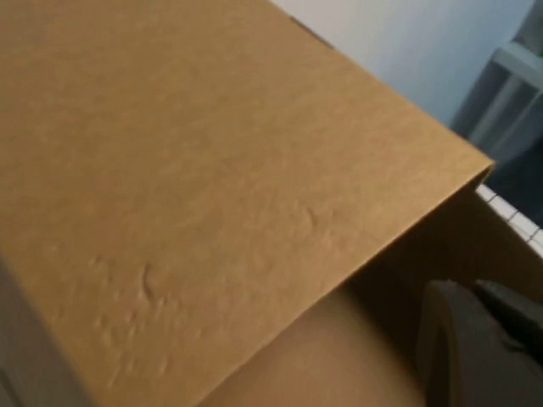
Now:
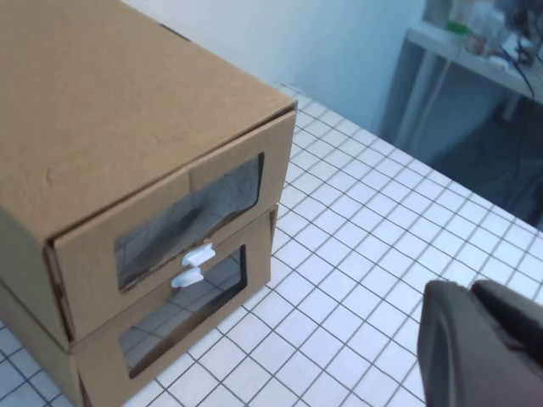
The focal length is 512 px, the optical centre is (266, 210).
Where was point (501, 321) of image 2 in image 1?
on the gripper
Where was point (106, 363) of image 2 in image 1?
out of view
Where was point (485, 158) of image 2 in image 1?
[535, 192]
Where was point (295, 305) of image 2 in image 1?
out of view
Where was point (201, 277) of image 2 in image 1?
out of view
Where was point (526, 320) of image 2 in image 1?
on the gripper
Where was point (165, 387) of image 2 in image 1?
out of view
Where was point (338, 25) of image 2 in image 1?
[434, 38]
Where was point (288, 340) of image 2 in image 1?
out of view
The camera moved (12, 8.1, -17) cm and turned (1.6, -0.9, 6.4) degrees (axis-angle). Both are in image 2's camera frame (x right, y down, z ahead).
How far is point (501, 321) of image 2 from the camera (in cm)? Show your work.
Same point in image 1: it moves with the camera, so can't triangulate
Depth by eye ≈ 9.4 cm
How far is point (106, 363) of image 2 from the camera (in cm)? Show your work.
Same point in image 1: out of view, so can't triangulate
Depth by eye ≈ 48.0 cm
